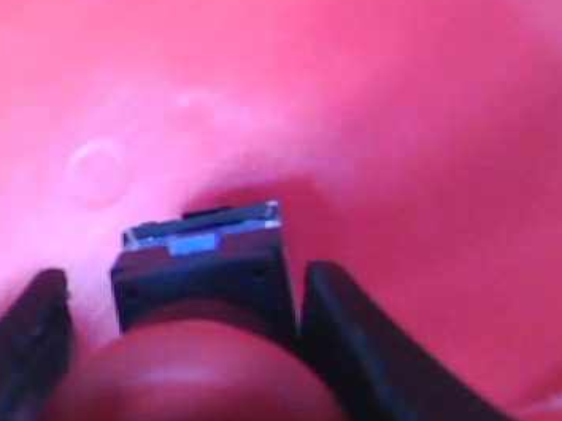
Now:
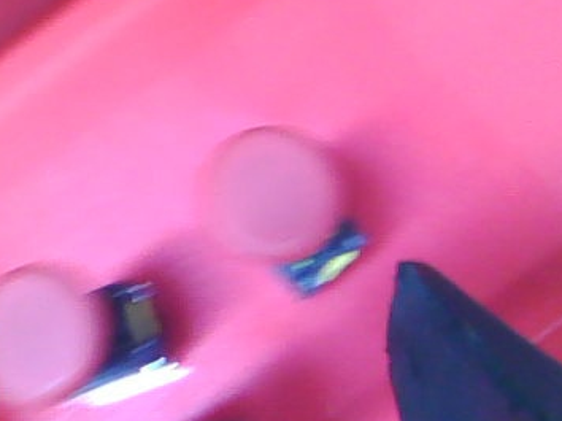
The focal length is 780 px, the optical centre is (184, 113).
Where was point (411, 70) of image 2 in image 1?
[412, 1]
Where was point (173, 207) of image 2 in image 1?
[32, 226]
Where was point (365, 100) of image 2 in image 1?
[335, 53]
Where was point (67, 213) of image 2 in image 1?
out of view
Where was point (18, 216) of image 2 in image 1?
out of view
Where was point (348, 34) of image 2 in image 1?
out of view
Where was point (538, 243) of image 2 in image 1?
out of view
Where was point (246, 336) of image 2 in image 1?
out of view
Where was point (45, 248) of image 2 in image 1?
out of view
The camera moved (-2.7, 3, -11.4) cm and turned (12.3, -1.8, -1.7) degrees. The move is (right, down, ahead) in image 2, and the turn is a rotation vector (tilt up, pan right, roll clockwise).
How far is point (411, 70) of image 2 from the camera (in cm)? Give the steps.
Match in image 1: (412, 1)
Lens distortion: small
Without the rotation = (412, 1) rotated by (-12.3, 1.8, 1.7) degrees = (438, 176)
Shift in y = 176 - 70 = 106 px
Pixels from centre = 176 - 113 = 63 px
Depth = (focal length * move down - pixels from centre * move ahead) / shift = (780 * 3 - 63 * (-11.4)) / 106 = (2340 - (-718.2)) / 106 = 3058.2 / 106 = 28.9 cm
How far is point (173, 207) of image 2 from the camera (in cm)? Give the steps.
Match in image 1: (32, 226)
Lens distortion: small
Without the rotation = (32, 226) rotated by (-12.3, 1.8, 1.7) degrees = (44, 399)
Shift in y = 399 - 207 = 192 px
Pixels from centre = 399 - 113 = 286 px
Depth = (focal length * move down - pixels from centre * move ahead) / shift = (780 * 3 - 286 * (-11.4)) / 192 = (2340 - (-3260.4)) / 192 = 5600.4 / 192 = 29.2 cm
